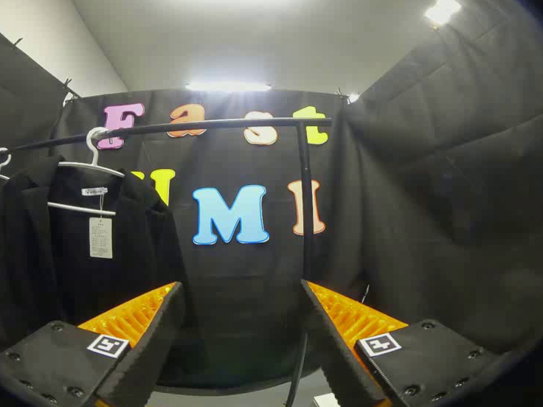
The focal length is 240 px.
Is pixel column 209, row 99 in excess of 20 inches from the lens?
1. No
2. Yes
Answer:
2. Yes
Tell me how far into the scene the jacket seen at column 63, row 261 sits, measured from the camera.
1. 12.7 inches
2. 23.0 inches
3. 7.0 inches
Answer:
1. 12.7 inches
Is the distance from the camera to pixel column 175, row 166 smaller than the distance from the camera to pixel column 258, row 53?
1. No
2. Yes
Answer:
2. Yes
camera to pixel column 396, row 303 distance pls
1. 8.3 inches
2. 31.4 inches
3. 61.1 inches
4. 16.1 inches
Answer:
2. 31.4 inches
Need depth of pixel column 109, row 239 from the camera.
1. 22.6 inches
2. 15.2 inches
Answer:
2. 15.2 inches
